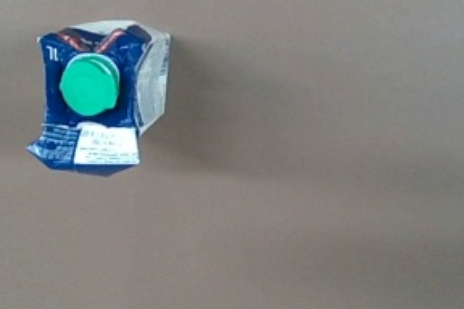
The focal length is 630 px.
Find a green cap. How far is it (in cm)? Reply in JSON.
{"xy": [89, 86], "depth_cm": 33.7}
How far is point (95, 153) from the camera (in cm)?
34.3
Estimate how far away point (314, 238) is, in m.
0.561
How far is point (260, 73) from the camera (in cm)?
53.4
